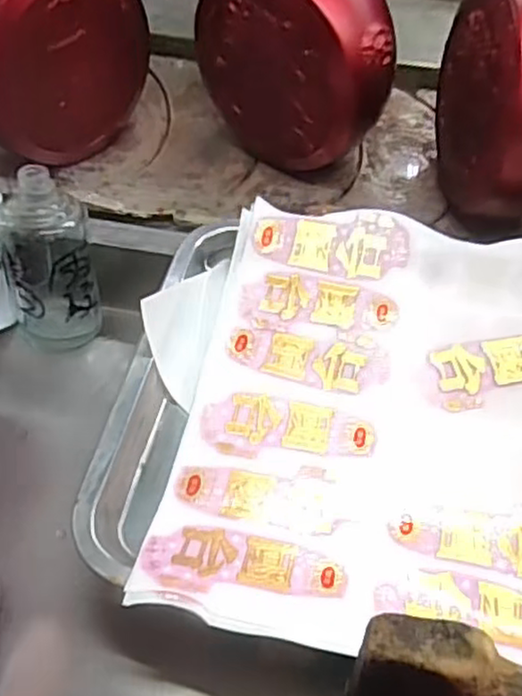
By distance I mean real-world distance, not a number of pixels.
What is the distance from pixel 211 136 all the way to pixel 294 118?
0.096 metres

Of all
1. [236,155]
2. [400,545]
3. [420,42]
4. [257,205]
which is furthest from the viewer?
[420,42]

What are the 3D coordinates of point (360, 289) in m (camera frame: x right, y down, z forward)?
(0.061, -0.032, 0.439)

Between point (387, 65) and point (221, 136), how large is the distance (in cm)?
15.2

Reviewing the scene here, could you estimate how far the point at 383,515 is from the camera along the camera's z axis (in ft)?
1.116

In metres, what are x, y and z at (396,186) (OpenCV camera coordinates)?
(0.099, -0.113, 0.540)

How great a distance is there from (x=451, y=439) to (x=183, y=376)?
15.5 centimetres

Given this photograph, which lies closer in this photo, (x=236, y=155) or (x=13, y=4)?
(x=13, y=4)

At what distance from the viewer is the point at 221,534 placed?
0.328m

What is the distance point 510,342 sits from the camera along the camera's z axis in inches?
16.42

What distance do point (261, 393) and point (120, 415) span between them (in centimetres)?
8.2

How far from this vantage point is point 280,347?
41.5 cm

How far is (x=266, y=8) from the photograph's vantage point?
466 mm

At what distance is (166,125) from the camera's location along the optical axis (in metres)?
0.589

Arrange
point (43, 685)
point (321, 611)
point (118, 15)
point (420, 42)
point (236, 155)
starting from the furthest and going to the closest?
1. point (420, 42)
2. point (236, 155)
3. point (118, 15)
4. point (43, 685)
5. point (321, 611)

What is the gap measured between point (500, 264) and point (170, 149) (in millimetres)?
273

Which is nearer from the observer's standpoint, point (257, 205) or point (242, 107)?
point (257, 205)

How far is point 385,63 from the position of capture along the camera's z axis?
0.471 meters

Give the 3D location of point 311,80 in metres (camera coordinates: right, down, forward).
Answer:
(0.031, -0.164, 0.480)

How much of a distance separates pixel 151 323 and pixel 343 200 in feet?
0.686

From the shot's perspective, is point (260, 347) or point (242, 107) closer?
point (260, 347)

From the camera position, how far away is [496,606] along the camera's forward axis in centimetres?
30.3

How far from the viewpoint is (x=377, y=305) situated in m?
0.430
